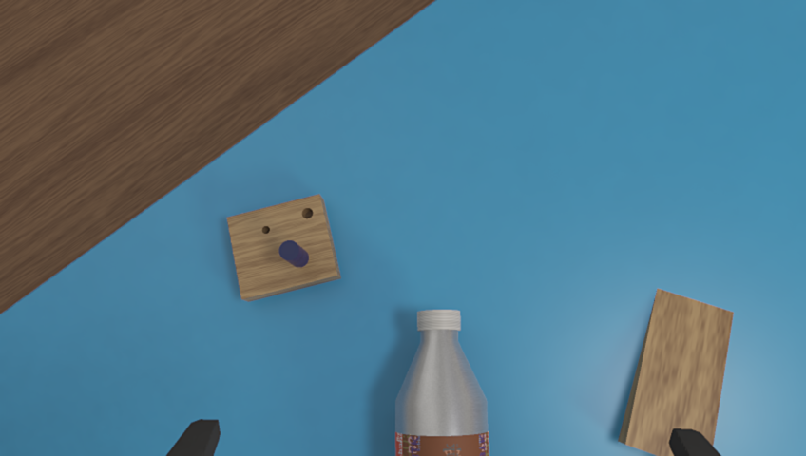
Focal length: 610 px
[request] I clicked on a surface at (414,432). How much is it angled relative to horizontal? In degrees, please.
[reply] 33 deg
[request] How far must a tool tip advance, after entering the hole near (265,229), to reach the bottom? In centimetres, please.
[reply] 1.1 cm
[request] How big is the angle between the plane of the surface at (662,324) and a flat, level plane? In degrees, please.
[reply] 9 deg
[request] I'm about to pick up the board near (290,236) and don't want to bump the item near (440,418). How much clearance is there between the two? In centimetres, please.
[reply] 6.7 cm
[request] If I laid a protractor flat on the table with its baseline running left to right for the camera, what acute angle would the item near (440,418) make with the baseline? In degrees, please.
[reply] 89 deg
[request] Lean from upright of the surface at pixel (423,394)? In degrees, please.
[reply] 57 deg
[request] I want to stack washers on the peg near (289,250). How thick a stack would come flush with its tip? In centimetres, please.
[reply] 3.2 cm
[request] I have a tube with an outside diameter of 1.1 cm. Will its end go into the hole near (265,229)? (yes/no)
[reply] no
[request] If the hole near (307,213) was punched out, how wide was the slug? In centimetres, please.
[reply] 0.9 cm
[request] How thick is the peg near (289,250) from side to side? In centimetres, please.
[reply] 1.4 cm
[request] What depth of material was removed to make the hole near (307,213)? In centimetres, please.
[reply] 1.1 cm
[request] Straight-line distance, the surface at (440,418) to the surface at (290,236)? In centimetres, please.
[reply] 17.5 cm
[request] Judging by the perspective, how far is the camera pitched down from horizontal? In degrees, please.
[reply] 77 deg
